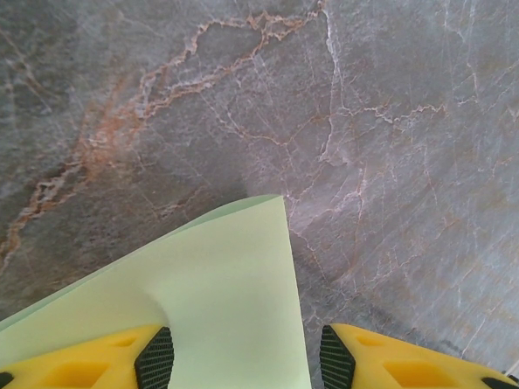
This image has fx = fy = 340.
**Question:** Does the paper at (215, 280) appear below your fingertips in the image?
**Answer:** no

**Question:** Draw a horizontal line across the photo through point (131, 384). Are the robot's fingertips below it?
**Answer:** no

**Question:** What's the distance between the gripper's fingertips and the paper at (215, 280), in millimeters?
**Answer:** 18 millimeters

